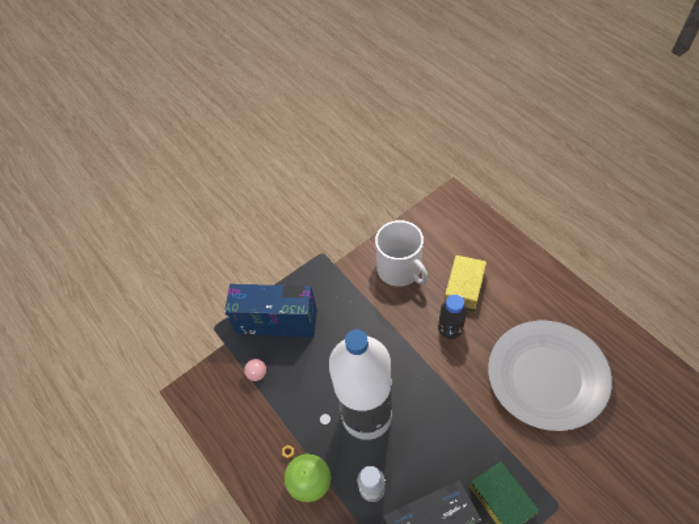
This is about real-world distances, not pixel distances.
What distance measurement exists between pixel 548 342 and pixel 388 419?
328 mm

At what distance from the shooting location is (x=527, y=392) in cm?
103.2

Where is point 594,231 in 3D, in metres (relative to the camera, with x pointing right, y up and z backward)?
(0.903, 0.110, -2.253)

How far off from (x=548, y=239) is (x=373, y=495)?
157.7cm

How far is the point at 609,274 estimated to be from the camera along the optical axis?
2.151 meters

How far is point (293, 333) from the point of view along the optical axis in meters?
1.113

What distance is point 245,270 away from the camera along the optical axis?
226.8 cm

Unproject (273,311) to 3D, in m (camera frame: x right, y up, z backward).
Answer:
(-0.136, -0.088, -1.051)

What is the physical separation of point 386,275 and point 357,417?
331 mm

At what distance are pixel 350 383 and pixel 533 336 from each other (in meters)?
0.428

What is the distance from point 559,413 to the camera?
1005 millimetres

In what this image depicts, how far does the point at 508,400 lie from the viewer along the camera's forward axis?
101.4cm

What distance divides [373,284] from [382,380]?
14.89 inches

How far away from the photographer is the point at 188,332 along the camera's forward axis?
7.023 ft

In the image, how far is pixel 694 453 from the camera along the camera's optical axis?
3.157 ft

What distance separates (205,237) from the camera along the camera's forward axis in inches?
93.17

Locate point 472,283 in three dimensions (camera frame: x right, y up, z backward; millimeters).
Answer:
(228, -41, -1116)
